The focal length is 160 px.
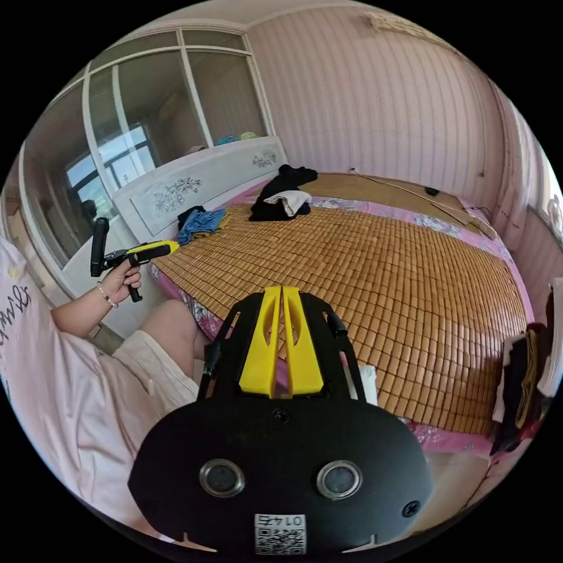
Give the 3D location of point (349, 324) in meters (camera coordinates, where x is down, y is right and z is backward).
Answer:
(0.083, 0.157, -0.362)

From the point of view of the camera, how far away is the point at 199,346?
50.6cm

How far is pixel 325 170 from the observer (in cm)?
149.7

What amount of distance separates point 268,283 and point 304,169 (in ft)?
5.126

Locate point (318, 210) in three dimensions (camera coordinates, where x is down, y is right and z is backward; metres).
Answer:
(-0.417, 0.193, -0.815)

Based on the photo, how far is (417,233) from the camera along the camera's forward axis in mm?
544

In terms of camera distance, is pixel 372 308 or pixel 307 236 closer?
pixel 372 308

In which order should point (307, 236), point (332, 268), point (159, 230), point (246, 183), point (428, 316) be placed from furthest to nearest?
point (246, 183) > point (159, 230) > point (307, 236) > point (332, 268) > point (428, 316)

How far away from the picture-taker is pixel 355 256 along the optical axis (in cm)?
51.7

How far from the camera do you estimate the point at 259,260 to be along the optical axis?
0.597 m

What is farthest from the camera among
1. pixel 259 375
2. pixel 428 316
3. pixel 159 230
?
pixel 159 230

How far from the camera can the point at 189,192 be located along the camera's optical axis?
99.0 centimetres

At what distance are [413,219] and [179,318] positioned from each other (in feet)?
3.587

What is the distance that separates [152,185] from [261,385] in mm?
1342

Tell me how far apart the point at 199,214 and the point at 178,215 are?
0.725 feet

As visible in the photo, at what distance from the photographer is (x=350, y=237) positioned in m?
0.593

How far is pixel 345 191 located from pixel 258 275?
3.052 feet

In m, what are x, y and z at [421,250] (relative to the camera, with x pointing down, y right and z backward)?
(-0.141, 0.518, -0.473)

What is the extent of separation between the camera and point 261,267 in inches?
22.25

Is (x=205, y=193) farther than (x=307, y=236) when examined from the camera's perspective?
Yes

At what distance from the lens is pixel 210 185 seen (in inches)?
43.00

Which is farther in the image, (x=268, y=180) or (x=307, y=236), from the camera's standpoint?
(x=268, y=180)

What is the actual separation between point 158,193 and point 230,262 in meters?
0.873
